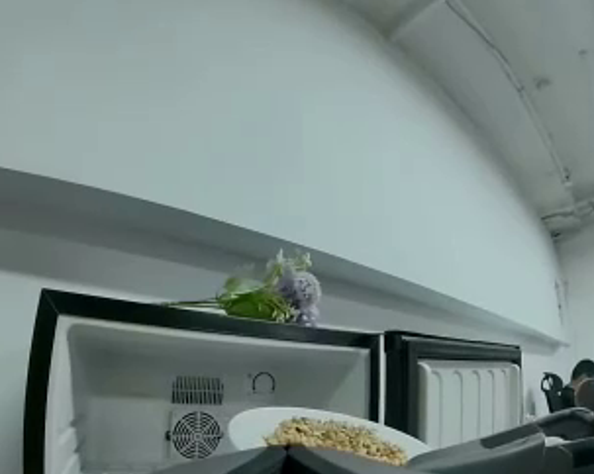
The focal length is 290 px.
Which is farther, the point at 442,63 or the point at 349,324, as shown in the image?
the point at 442,63

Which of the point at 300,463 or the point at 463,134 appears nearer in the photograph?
the point at 300,463

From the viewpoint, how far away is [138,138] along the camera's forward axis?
549mm

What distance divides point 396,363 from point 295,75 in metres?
0.92

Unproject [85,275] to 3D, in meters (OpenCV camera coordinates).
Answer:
(-0.429, 0.060, 0.517)

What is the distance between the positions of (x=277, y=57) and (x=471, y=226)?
1188mm

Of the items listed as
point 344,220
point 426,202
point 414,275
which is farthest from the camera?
point 426,202

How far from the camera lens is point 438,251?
1114 millimetres

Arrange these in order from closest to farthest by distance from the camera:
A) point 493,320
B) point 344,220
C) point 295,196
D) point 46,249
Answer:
point 46,249, point 295,196, point 344,220, point 493,320

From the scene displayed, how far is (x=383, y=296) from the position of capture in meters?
1.03

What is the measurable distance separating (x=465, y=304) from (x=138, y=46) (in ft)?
4.71

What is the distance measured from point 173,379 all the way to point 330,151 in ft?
2.44

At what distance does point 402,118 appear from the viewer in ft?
4.39

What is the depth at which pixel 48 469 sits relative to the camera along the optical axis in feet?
0.50

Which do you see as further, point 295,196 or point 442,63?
point 442,63

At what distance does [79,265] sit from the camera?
51.7 centimetres

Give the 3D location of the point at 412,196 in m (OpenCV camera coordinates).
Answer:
(0.440, -0.163, 1.126)

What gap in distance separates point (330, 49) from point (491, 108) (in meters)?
1.62

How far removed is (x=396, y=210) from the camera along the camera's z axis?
3.331 ft

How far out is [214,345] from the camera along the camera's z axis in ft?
0.96

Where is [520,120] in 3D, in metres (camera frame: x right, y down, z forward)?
(1.766, -1.009, 2.102)

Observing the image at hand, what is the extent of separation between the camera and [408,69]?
1685 mm

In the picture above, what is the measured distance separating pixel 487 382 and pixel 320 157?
690 millimetres
